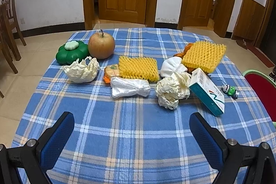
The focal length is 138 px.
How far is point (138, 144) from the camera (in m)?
0.180
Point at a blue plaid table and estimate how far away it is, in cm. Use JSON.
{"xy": [130, 127], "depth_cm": 20.2}
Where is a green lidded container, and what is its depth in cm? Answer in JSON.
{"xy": [71, 53], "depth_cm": 31.0}
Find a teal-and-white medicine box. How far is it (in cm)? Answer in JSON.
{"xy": [207, 94], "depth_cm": 20.3}
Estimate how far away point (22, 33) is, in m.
1.693
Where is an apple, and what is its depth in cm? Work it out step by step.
Location: (101, 45)
Edges: (89, 40), (114, 50)
Apparent size = √((114 - 89)² + (50 - 40)²) = 27 px
Real size ≈ 6.5 cm
Distance = focal length · real size / apparent size = 138 · 6.5 / 27 = 33.2 cm
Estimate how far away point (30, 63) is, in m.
1.230
